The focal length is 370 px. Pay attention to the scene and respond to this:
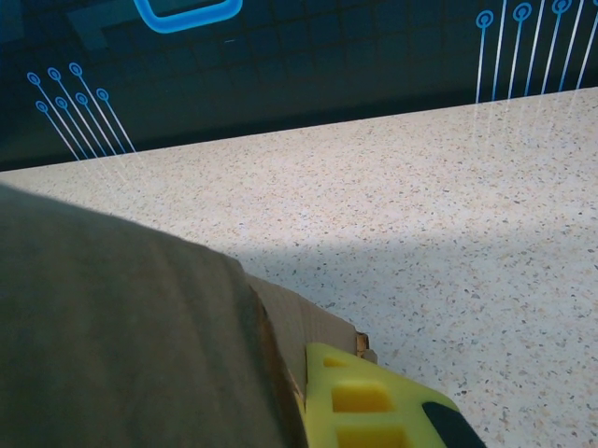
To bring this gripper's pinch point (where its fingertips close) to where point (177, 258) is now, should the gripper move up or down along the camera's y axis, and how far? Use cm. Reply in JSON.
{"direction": "up", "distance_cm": 3.0}

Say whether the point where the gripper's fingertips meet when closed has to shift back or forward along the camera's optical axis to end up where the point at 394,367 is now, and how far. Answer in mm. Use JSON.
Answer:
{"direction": "forward", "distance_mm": 135}

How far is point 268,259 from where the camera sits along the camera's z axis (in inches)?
12.73

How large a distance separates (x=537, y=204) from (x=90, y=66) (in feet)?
1.825

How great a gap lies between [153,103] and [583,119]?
523mm

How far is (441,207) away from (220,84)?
333 mm

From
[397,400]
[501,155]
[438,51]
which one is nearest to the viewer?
[397,400]

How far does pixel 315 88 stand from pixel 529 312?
0.359 m

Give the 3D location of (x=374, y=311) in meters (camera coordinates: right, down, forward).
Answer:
(0.053, 0.060, 0.261)

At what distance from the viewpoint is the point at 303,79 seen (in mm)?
467

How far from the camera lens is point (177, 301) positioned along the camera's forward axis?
49mm

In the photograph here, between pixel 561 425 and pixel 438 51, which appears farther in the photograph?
pixel 438 51

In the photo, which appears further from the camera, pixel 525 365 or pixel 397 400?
pixel 525 365

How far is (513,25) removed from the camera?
396mm

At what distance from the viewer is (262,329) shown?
0.066 meters

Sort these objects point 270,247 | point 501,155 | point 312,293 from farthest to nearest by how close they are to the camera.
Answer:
point 501,155, point 270,247, point 312,293

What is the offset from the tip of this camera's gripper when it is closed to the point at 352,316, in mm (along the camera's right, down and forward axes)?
(36, 29, 168)

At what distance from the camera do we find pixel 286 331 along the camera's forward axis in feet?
0.256

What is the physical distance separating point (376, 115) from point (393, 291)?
0.296 meters

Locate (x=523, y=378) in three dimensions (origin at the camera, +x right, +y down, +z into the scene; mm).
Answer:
(127, 86, 207)

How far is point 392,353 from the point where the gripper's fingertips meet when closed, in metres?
0.160

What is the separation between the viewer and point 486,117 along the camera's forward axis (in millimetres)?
410

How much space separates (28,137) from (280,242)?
1.697 feet

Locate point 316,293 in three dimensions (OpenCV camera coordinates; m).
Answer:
(0.012, 0.051, 0.284)

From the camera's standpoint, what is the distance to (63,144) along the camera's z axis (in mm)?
586

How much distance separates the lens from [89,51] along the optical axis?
47.9cm

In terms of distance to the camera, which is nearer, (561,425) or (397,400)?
(397,400)
